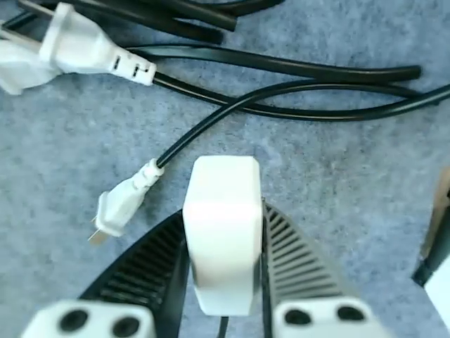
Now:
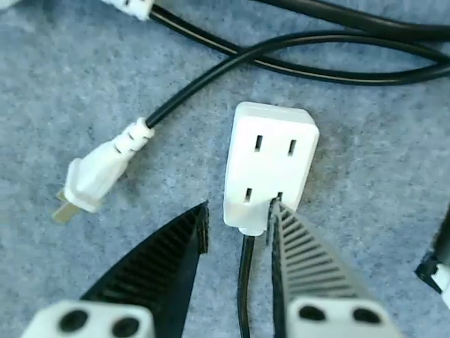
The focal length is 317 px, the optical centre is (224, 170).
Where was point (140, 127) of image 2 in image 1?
[152, 167]
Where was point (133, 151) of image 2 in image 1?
[147, 187]
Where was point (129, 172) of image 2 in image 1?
[147, 202]
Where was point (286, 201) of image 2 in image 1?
hidden
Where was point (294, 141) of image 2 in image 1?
moved
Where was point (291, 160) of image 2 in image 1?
moved
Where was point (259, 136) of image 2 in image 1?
moved
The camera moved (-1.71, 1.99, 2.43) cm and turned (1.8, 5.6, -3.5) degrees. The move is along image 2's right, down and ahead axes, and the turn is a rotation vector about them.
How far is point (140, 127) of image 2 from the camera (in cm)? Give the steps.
Match in image 1: (152, 167)
Lens distortion: small
Corrected for the turn = (152, 167) rotated by (-1.8, -5.6, 3.5) degrees = (119, 172)
Disparity in y = 172 - 127 = 45 px
Pixels from centre = 172 - 170 = 2 px
Depth = (focal length × move down - pixels from centre × move ahead) / disparity = (317 × 1.99 - 2 × 2.43) / 45 = (630.83 - 4.86) / 45 = 625.97 / 45 = 13.9 cm
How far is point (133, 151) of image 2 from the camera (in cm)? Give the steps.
Match in image 1: (147, 187)
Lens distortion: small
Corrected for the turn = (147, 187) rotated by (-1.8, -5.6, 3.5) degrees = (112, 192)
Disparity in y = 192 - 151 = 41 px
Pixels from centre = 192 - 170 = 22 px
Depth = (focal length × move down - pixels from centre × move ahead) / disparity = (317 × 1.99 - 22 × 2.43) / 41 = (630.83 - 53.46) / 41 = 577.37 / 41 = 14.1 cm
